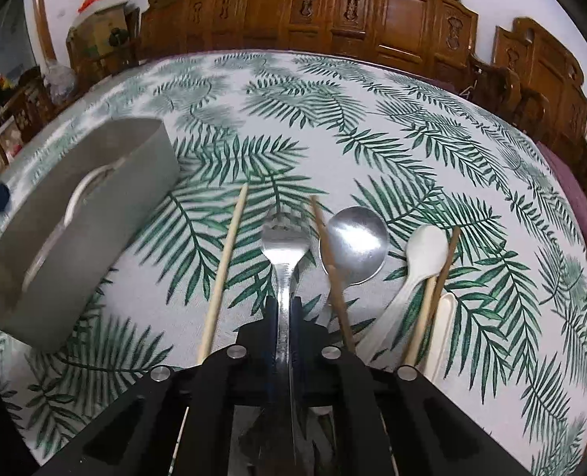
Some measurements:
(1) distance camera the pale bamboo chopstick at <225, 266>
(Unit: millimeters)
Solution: 148mm
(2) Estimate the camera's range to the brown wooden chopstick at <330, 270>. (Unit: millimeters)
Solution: 144mm
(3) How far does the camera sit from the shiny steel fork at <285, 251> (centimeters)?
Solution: 14.0cm
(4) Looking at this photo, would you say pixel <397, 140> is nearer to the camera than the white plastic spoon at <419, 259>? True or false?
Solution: false
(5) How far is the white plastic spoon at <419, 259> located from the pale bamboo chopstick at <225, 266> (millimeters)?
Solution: 122mm
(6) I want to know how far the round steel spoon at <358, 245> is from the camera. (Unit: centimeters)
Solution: 13.6cm
